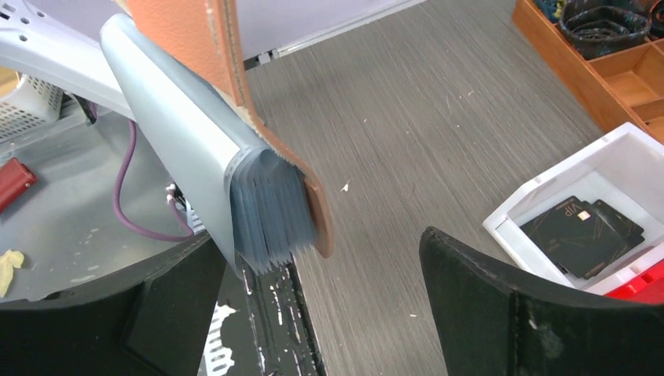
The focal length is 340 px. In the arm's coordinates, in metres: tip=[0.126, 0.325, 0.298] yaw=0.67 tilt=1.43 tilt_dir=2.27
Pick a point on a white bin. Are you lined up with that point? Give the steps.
White bin: at (611, 172)
Spot straight below the gripper: (369, 335)
Error right in the picture ≈ 0.302 m
Error up in the picture ≈ 0.165 m
Picture right, in the arm's axes = (cos(yaw), sin(yaw)) = (cos(0.67), sin(0.67)) = (0.784, 0.621)
Picture up, in the arm's axes = (-sin(yaw), cos(yaw)) = (-0.621, 0.784)
Move = error right × picture right + error up × picture up = 0.302 × (0.784, 0.621) + 0.165 × (-0.621, 0.784) = (0.134, 0.317) m
New position = tip + move = (0.126, 0.325) + (0.134, 0.317) = (0.260, 0.642) m
Distance to move = √(0.134² + 0.317²) = 0.344 m
Lined up (within 0.02 m)? 0.344 ≥ 0.02, so no
